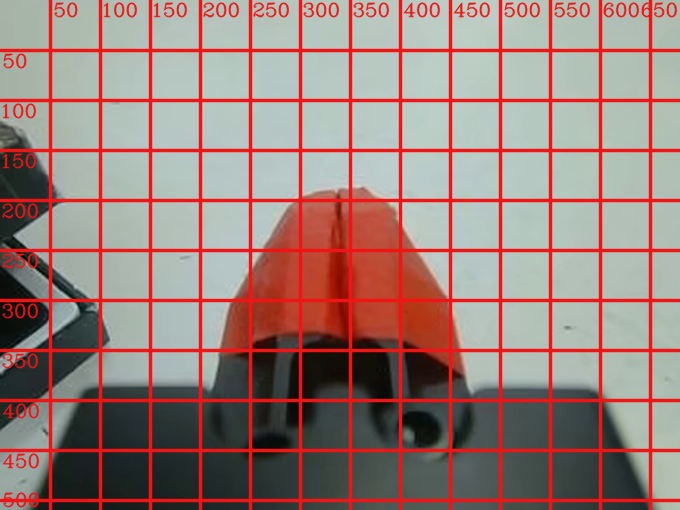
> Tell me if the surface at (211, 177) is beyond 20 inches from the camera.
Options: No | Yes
No
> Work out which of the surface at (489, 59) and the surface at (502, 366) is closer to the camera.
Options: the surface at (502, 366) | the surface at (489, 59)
the surface at (502, 366)
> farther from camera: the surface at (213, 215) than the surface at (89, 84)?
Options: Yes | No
No
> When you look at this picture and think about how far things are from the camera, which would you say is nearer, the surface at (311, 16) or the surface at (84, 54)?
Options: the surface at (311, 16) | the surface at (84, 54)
the surface at (84, 54)
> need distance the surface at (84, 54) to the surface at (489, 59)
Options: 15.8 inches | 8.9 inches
8.9 inches
